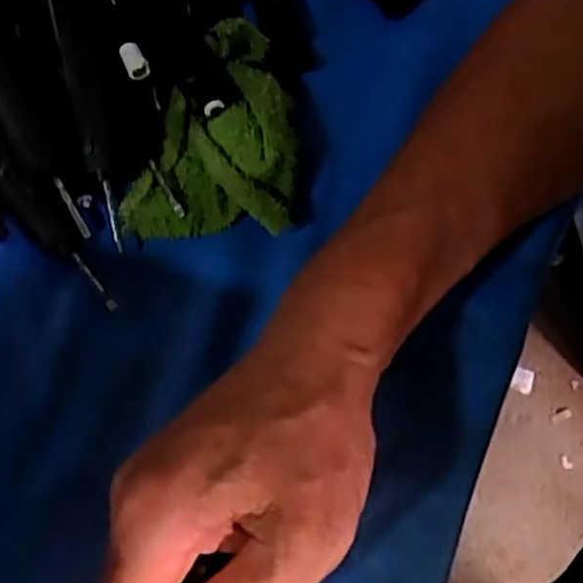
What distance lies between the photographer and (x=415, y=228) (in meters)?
0.26

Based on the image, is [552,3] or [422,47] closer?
[552,3]

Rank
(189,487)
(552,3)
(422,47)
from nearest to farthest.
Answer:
(189,487), (552,3), (422,47)

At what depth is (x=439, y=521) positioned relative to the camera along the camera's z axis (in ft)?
0.97

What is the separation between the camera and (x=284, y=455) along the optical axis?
234 millimetres

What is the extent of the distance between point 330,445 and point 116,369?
0.403 ft

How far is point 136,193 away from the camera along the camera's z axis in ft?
1.09

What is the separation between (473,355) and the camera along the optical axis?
12.48 inches

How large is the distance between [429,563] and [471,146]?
0.545ft

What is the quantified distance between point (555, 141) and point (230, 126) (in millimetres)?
141

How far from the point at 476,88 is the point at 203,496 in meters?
0.18

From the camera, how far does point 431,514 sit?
0.970ft

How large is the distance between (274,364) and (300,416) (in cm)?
2.5

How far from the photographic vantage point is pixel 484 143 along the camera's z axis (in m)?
0.26

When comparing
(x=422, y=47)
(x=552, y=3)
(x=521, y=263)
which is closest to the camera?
(x=552, y=3)

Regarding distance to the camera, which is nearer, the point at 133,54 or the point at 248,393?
the point at 248,393

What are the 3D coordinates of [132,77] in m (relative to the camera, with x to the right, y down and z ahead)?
(-0.073, -0.099, 0.325)

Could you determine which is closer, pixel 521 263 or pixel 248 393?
pixel 248 393

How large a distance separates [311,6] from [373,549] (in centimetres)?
26.2

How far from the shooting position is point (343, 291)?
258 mm

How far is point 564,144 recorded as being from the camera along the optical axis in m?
0.29

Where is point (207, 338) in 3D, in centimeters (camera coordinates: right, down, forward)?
(-3.7, 2.1, 32.4)

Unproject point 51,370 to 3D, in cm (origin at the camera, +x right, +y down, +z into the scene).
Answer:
(-10.4, 3.4, 31.9)
